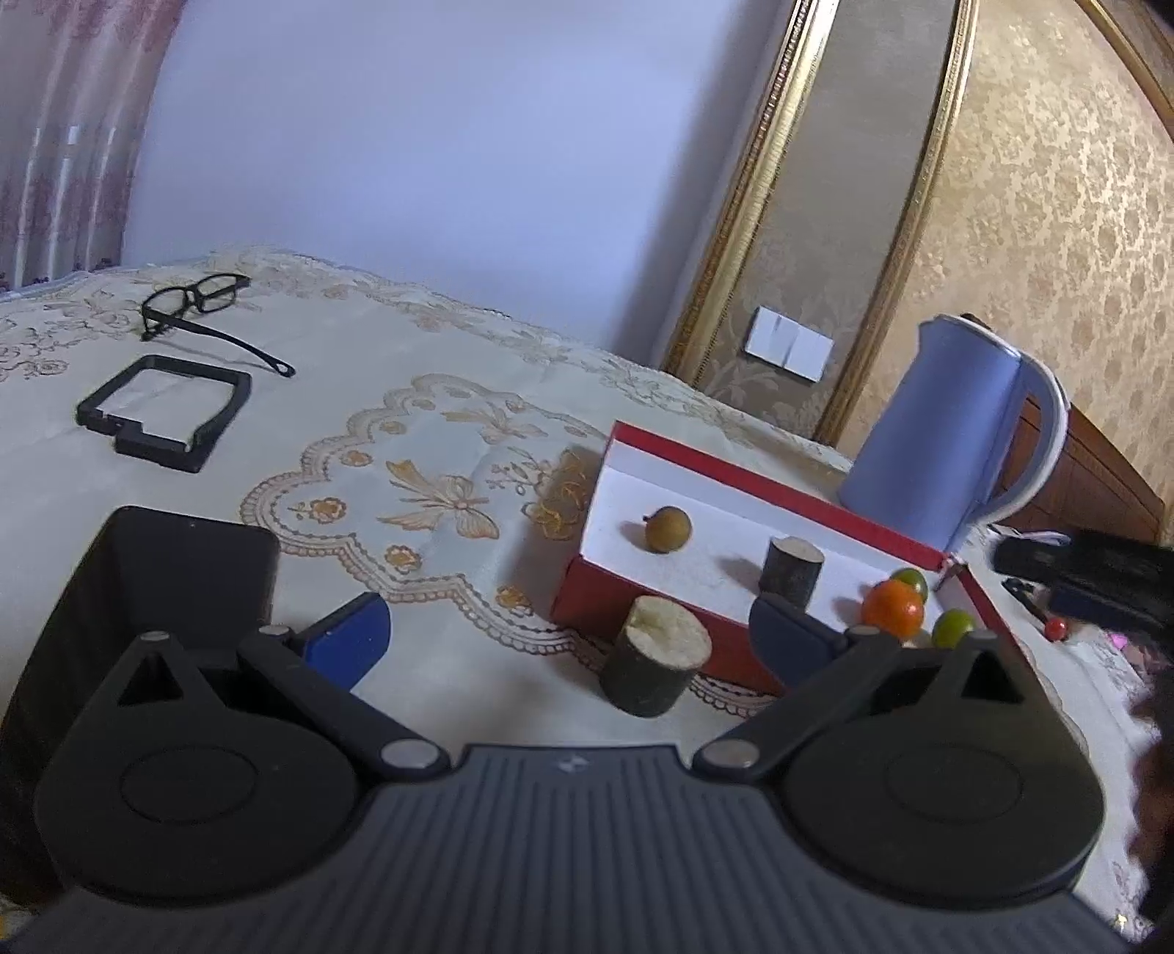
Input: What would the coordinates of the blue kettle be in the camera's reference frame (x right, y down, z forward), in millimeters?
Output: 329, 10, 434
